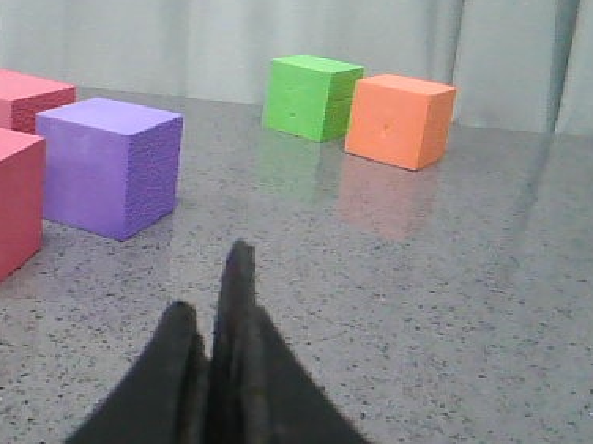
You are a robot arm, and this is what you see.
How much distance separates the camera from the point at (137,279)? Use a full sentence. The camera's distance to the point at (137,279) comes out to 0.375 m.
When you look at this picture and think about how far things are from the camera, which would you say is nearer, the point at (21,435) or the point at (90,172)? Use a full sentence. Looking at the point at (21,435) and the point at (90,172), the camera sits closer to the point at (21,435).
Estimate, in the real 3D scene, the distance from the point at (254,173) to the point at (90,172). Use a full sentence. The direct distance between the point at (254,173) and the point at (90,172) works out to 0.169 m.
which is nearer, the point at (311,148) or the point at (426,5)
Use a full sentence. Between the point at (311,148) and the point at (426,5), the lens is nearest to the point at (311,148).
